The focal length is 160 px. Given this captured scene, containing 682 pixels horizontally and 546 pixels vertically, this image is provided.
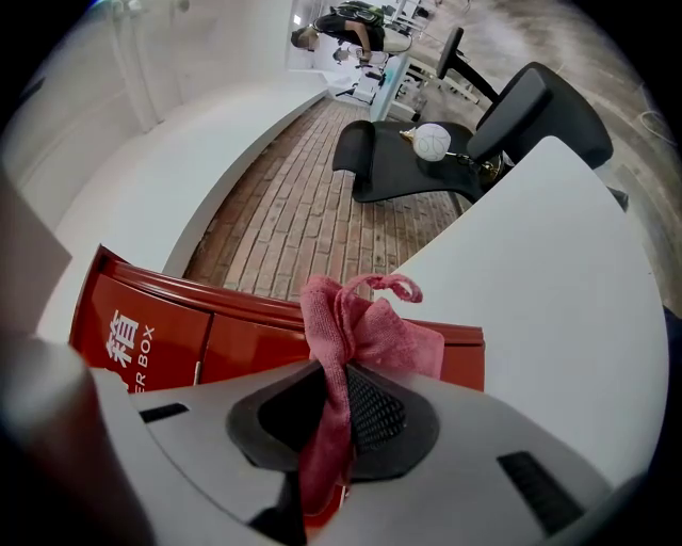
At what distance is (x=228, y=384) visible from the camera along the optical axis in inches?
2.43

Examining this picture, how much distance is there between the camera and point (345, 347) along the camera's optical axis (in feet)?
0.336

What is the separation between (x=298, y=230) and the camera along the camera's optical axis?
633mm

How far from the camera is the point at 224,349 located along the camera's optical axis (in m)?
0.103

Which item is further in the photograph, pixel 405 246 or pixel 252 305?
pixel 405 246

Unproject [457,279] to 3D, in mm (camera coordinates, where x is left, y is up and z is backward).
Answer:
(-210, 3, -240)

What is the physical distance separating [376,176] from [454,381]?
746mm

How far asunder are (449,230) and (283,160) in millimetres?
961

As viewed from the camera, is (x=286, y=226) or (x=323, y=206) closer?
(x=286, y=226)

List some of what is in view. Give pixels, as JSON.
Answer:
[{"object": "fire extinguisher box", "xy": [160, 331]}]

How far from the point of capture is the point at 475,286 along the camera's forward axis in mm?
202

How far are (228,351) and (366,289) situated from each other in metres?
0.532

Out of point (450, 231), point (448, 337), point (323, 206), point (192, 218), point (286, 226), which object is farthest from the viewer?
point (323, 206)

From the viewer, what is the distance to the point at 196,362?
3.70 inches

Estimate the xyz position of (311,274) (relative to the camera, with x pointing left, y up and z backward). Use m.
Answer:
(0.090, 0.025, -0.576)

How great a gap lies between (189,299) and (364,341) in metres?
0.148

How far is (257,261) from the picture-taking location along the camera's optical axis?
0.551m

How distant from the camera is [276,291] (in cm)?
52.8
